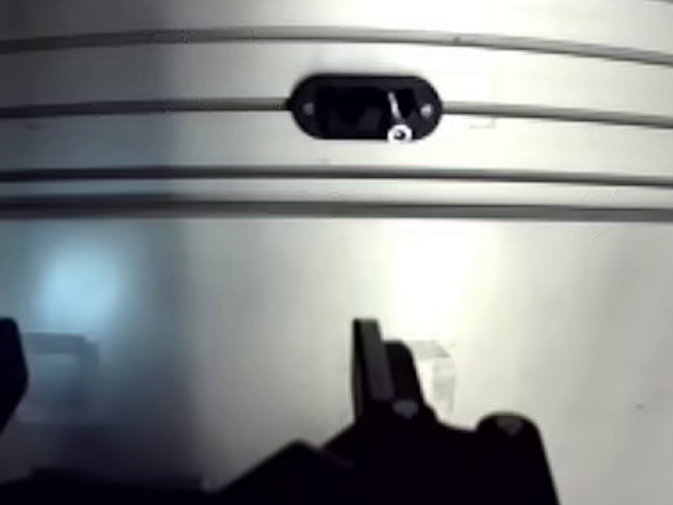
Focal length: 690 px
| range to the surface at 143,322 (m) | 0.53 |
| the surface at 522,364 depth from viewpoint (m) | 0.57 |
| measured distance the surface at 436,81 to the surface at 166,413 (m) | 0.35 |
| farther target (the surface at 168,206, the surface at 129,454) | surface at 129,454 |
